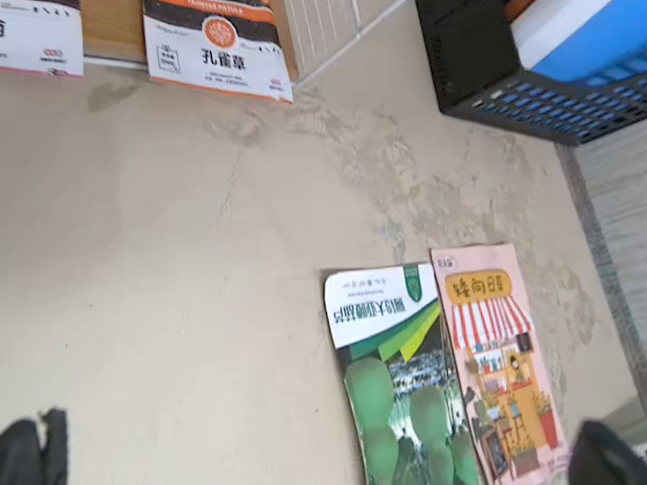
<question>Using depth, how far is the spot at pixel (x=253, y=300) from the spot at pixel (x=447, y=332)? Reply in plain English.</question>
<answer>About 0.176 m, straight-line.</answer>
<question>Distance of the spot at pixel (x=253, y=300) from the lens? Reply in plain English.</question>
<answer>I'd say 0.360 m.</answer>
<question>What depth does the camera see the spot at pixel (x=434, y=35) at? Reply in plain English.</question>
<answer>I'd estimate 0.551 m.</answer>
<question>Distance from the spot at pixel (x=402, y=286) to the spot at pixel (x=606, y=420)? Reply in plain English.</question>
<answer>Roughly 0.274 m.</answer>
<question>What is the depth value of the spot at pixel (x=272, y=449)? Reply in plain English.</question>
<answer>The depth is 0.346 m.</answer>
<question>Depth of the spot at pixel (x=402, y=286) from the viewer? Reply in plain English.</question>
<answer>Its depth is about 0.442 m.</answer>
<question>How far back from the lens is the spot at pixel (x=376, y=472)? Reply in plain English.</question>
<answer>Around 0.387 m.</answer>
<question>Depth reading at the spot at pixel (x=447, y=332)? Reply in plain English.</question>
<answer>The camera is 0.463 m from the spot at pixel (x=447, y=332).</answer>
